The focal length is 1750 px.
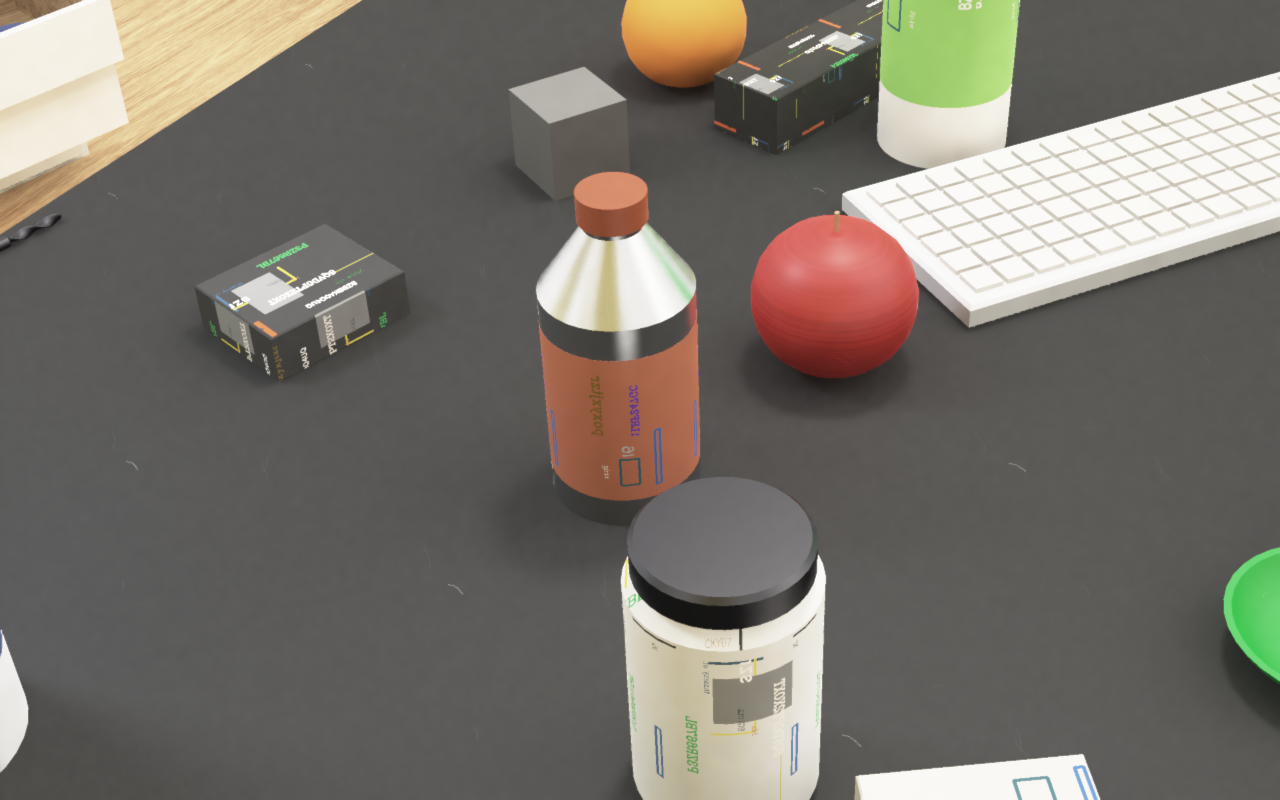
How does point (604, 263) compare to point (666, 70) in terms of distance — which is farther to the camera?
point (666, 70)

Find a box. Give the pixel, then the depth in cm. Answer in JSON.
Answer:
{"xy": [803, 79], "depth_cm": 103.2}

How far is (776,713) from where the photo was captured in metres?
0.600

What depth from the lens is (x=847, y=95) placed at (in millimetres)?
1064

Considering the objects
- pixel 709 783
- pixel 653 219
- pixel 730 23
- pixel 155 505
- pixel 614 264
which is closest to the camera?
pixel 709 783

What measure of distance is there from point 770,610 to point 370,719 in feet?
0.660

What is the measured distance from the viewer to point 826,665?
70.8 cm

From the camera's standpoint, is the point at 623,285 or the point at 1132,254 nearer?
the point at 623,285

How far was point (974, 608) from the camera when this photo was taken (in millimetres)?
731

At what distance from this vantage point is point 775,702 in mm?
596

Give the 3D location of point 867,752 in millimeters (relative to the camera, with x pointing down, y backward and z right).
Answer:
(135, -671, 87)

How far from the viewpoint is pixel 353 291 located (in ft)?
2.921

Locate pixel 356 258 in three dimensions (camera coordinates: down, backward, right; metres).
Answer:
(-0.074, -0.915, -0.148)

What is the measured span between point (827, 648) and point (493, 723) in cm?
13.9

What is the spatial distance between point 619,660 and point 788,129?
1.401 ft

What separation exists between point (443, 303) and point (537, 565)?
214 mm

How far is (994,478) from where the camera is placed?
0.796 meters

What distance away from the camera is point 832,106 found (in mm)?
1058
